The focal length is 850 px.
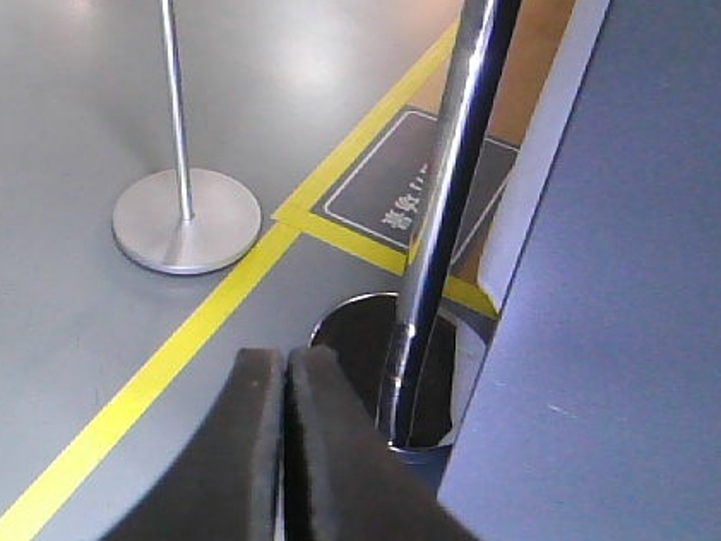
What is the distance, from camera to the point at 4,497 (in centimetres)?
117.5

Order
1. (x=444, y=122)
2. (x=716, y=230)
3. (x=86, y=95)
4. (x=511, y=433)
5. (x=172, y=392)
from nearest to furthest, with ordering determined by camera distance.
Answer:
(x=716, y=230) → (x=511, y=433) → (x=444, y=122) → (x=172, y=392) → (x=86, y=95)

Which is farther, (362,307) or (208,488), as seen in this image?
(362,307)

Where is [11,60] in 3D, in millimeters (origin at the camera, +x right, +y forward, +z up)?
(-827, 1928, 496)

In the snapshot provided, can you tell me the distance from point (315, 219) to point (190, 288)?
11.33 inches

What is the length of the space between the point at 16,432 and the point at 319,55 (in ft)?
3.869

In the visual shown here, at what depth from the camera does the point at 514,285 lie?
2.024 feet

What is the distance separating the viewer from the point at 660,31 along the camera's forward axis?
18.09 inches

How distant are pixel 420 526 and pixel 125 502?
3.909ft

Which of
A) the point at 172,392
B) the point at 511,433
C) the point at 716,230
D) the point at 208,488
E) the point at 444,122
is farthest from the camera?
the point at 172,392

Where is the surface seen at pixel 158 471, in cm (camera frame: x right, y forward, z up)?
(-28.7, 121.7, -28.5)

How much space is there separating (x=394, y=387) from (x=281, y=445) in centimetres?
119.1

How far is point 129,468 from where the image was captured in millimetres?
1223

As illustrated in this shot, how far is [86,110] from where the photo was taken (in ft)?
5.945

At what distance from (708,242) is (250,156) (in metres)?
1.307

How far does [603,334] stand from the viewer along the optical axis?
1.998 ft

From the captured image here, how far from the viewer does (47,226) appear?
1.543 m

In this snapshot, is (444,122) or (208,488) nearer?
(208,488)

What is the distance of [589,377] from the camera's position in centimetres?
63.9

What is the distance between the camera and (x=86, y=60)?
194.9 centimetres

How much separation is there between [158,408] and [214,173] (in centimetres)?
52.2

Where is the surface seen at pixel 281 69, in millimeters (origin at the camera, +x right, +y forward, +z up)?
(-187, 1990, 481)
